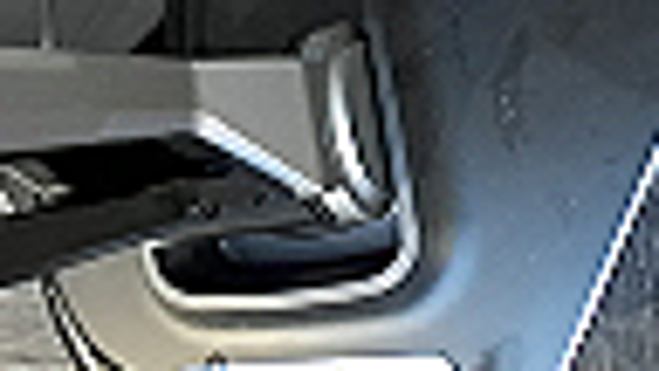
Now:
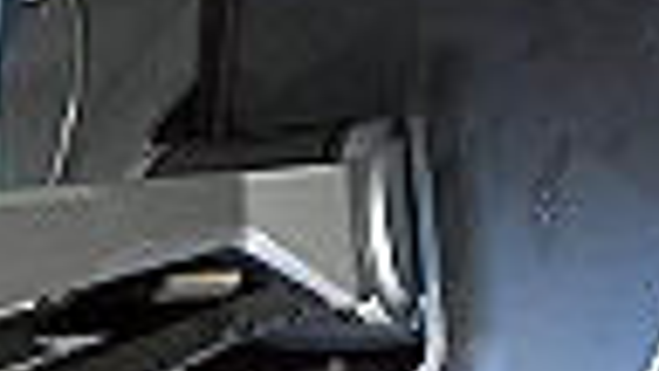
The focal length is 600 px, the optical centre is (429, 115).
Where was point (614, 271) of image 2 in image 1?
[577, 153]
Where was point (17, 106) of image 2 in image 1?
out of view
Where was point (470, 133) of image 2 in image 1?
[431, 37]
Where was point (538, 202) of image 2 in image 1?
[502, 94]
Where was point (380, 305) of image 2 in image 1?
[348, 195]
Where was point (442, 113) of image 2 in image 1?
[403, 18]
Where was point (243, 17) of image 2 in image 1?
out of view
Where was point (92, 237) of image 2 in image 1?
[28, 94]
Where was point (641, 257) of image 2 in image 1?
[602, 137]
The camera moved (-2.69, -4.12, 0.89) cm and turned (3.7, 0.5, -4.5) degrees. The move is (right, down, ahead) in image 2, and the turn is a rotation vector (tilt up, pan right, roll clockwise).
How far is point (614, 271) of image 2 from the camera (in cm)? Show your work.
Same point in image 1: (577, 153)
Lens distortion: small
Corrected for the turn = (577, 153) rotated by (-3.7, -0.5, 4.5) degrees = (567, 203)
Parallax in y = 203 − 271 = -68 px
Pixels from centre = 203 − 115 = 88 px
Depth = (focal length × move down − pixels from centre × move ahead) / parallax = (600 × (-4.12) − 88 × 0.89) / (-68) = (-2472 − 78.32) / (-68) = -2550.32 / (-68) = 37.5 cm
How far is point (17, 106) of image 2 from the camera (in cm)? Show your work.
Same point in image 1: out of view, so can't triangulate
Depth by eye ≈ 53.9 cm
